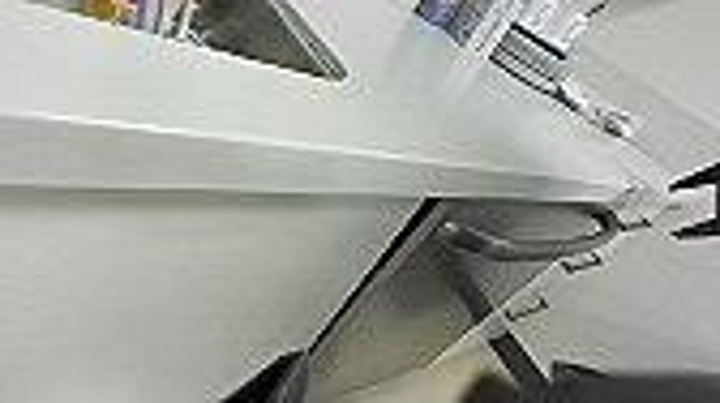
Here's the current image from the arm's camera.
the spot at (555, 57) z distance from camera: 3.2ft.
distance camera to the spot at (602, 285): 4.1ft.
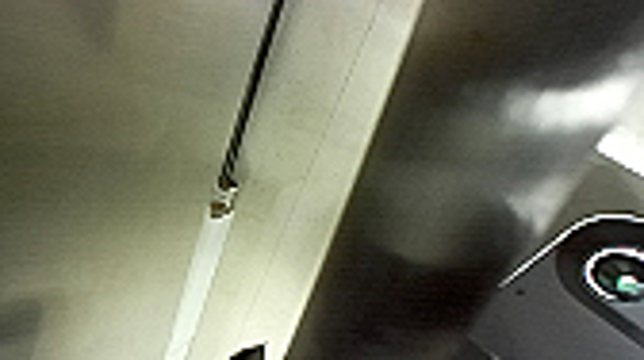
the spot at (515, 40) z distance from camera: 0.3ft.
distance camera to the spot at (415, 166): 0.4ft.
